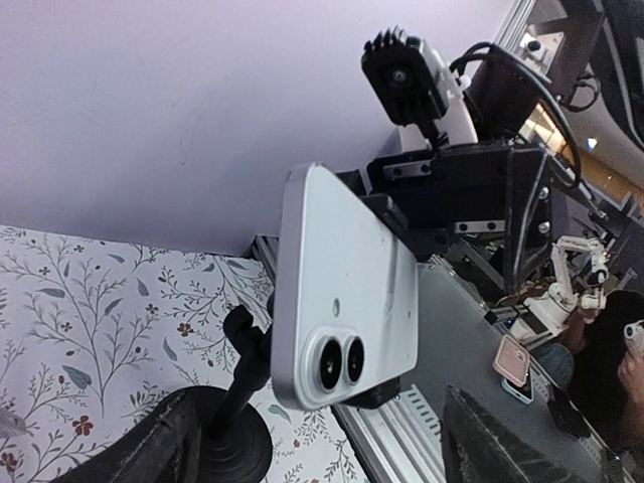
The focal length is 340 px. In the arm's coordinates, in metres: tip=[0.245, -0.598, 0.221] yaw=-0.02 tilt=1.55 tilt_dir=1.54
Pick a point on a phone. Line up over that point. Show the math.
Phone: at (345, 312)
Spot straight below the gripper: (320, 410)
Error right in the picture ≈ -0.001 m
Error up in the picture ≈ 0.022 m
Picture right, in the arm's axes = (cos(yaw), sin(yaw)) = (cos(-0.02), sin(-0.02)) = (1.000, -0.020)
Picture up, in the arm's axes = (-sin(yaw), cos(yaw)) = (0.020, 1.000)
Move = error right × picture right + error up × picture up = -0.001 × (1.000, -0.020) + 0.022 × (0.020, 1.000) = (-0.001, 0.022) m
New position = tip + move = (0.245, -0.598) + (-0.001, 0.022) = (0.244, -0.576) m
Distance to move = √((-0.001)² + 0.022²) = 0.022 m
Lined up to begin with (within 0.02 m)? 0.022 ≥ 0.02, so no
